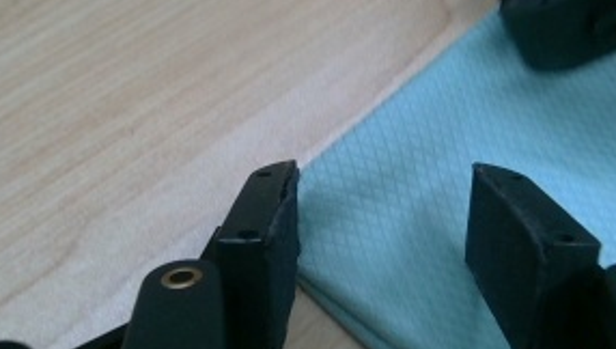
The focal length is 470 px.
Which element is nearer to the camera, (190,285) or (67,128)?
(190,285)

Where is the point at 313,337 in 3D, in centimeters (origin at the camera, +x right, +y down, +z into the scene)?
(0.1, 3.6, 10.3)

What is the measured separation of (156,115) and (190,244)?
0.041 meters

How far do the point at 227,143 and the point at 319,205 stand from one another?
4.2 centimetres

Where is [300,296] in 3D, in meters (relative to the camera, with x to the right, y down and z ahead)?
(-0.001, 0.024, 0.094)

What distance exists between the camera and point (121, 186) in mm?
124

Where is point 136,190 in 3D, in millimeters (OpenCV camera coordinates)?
(-44, 4, 123)

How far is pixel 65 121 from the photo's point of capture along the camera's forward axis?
13.4cm

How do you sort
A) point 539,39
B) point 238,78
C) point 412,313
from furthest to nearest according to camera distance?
1. point 238,78
2. point 539,39
3. point 412,313

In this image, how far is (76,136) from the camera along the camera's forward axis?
13.2 centimetres

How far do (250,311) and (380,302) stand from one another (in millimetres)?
29

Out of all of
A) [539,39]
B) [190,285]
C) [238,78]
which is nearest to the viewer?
[190,285]

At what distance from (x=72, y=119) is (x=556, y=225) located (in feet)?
0.409

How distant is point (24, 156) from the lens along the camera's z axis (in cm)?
12.9

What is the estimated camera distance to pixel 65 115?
13.5cm

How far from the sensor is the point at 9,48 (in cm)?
14.8

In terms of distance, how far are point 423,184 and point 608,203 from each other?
0.135 feet

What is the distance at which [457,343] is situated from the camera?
8.6 cm

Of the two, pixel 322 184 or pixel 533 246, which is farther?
pixel 322 184

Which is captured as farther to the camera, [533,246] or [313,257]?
[313,257]

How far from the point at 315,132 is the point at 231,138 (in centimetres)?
2.3

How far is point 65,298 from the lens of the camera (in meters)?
0.111

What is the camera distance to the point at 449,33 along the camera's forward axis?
5.72 inches
